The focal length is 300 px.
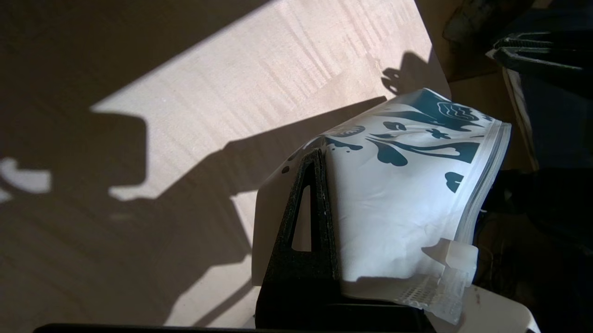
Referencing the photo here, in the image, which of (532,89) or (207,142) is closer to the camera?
(207,142)

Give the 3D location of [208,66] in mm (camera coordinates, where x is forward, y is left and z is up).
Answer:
(223, 65, 77)

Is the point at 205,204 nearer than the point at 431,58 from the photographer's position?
Yes

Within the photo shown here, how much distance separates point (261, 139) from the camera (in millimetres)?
247

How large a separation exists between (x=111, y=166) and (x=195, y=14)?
0.122 metres

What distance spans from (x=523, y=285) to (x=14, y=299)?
7.326ft

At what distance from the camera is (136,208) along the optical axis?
0.206m

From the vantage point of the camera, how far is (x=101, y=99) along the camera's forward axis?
192 mm

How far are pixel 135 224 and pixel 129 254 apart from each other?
0.021 metres

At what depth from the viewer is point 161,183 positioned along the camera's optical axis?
0.213 metres

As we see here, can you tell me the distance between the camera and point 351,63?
286 millimetres

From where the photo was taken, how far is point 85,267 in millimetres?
193

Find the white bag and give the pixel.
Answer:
[399,208]

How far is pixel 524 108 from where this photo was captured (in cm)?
119.9

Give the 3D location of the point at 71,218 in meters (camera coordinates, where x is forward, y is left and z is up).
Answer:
(0.189, 0.142, -0.030)

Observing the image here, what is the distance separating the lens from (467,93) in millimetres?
1403

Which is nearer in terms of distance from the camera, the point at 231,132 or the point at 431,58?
the point at 231,132

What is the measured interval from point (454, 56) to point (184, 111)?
1634 millimetres
